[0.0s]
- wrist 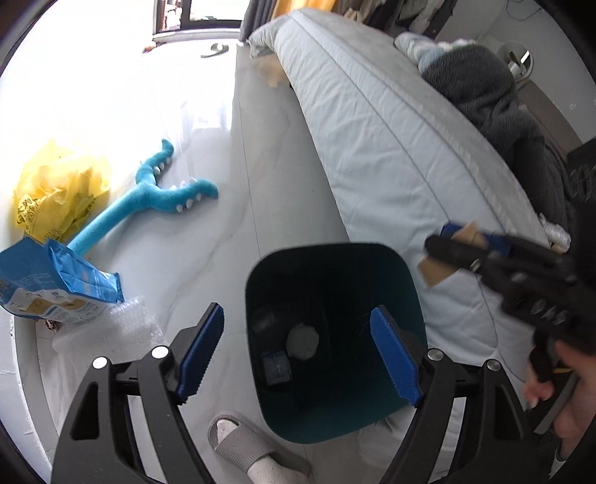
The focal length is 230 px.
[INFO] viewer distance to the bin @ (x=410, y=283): 28.0 cm
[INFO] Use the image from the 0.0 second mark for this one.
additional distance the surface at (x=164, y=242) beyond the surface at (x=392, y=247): 18.7 cm
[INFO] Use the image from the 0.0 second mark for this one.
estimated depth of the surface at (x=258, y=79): 90.9 cm
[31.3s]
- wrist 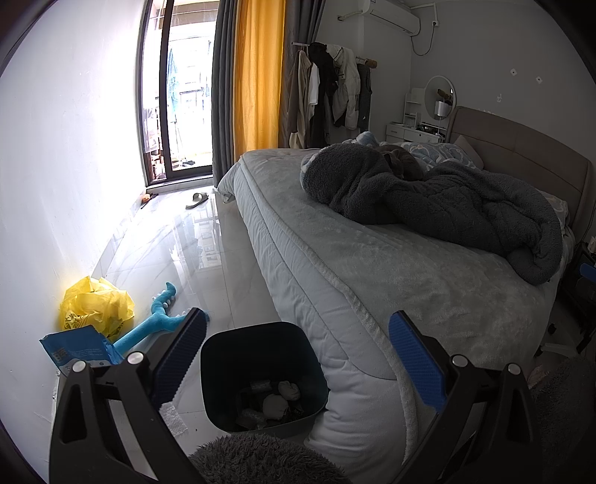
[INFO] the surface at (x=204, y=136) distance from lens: 199.9 cm
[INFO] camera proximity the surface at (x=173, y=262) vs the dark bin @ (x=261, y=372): the dark bin @ (x=261, y=372)
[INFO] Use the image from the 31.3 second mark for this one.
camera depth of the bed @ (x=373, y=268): 37.1 cm
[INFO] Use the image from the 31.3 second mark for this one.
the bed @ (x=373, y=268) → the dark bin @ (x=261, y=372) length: 42.1 cm
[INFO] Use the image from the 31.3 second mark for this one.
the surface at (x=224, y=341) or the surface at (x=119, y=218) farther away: the surface at (x=119, y=218)
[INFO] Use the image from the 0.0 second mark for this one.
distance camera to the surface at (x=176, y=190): 50.8 cm
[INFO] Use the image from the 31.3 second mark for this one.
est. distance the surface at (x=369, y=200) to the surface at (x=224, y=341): 43.9 cm
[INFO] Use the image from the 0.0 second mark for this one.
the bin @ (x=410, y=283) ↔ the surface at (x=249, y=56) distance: 149.1 cm
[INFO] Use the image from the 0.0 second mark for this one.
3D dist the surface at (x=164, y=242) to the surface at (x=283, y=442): 54.9 cm
